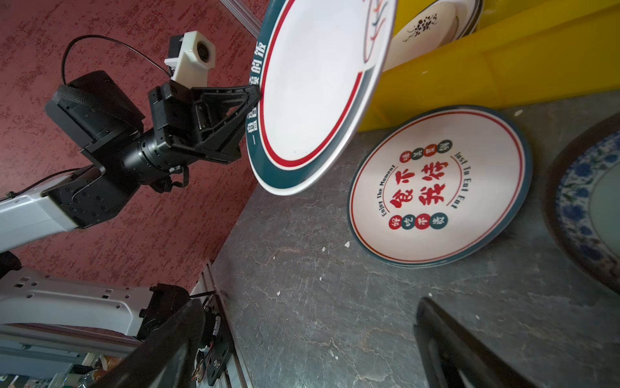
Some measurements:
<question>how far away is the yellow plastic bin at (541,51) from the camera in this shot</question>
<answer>Along the camera's viewing axis, the yellow plastic bin at (541,51) is 0.18 m out.</answer>
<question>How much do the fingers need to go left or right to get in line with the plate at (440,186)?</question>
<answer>Centering the tool tip on the plate at (440,186) calls for a sideways translation of 0.16 m right.</answer>
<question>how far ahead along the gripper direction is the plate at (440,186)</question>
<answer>Moving straight along its axis, the tool tip reaches the level of the plate at (440,186) after 0.16 m.</answer>
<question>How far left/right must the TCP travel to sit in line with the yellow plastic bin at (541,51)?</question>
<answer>The lateral offset of the yellow plastic bin at (541,51) from the gripper fingertips is 0.20 m right.</answer>
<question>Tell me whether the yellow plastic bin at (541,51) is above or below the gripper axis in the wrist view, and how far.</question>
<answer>Seen from the wrist camera, the yellow plastic bin at (541,51) sits off the gripper axis vertically, at 0.10 m up.</answer>
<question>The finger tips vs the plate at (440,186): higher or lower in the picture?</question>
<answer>In the picture, the finger tips appear lower than the plate at (440,186).</answer>
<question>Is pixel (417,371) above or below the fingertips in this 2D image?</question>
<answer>In the 2D image, pixel (417,371) is below the fingertips.</answer>
